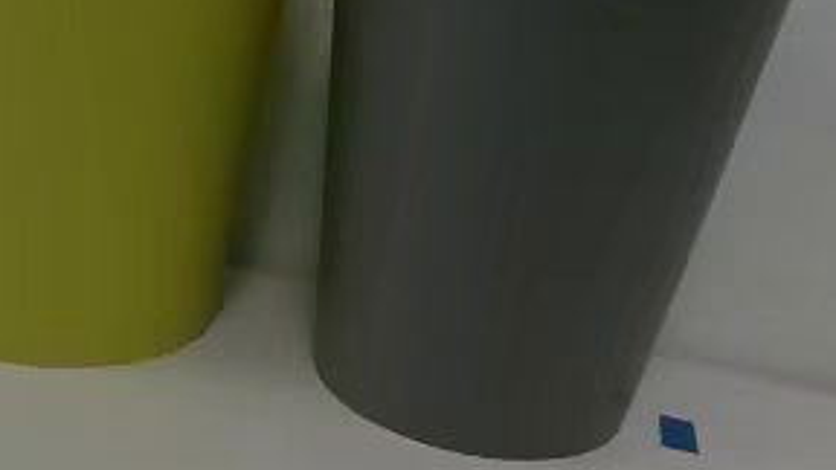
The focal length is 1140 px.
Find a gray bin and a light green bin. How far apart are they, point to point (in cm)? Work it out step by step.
Gray bin: at (518, 155), depth ~ 43.8 cm
Light green bin: at (53, 76), depth ~ 42.8 cm
Offset in the image plane ~ 17.8 cm
Depth offset = 43.8 - 42.8 = 1.0 cm
Distance = sqrt(offset in the image plane**2 + depth offset**2) = sqrt(17.8**2 + 1.0**2) = 17.8 cm
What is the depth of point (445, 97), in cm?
43.3
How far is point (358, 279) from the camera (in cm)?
49.7
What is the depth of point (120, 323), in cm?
50.1
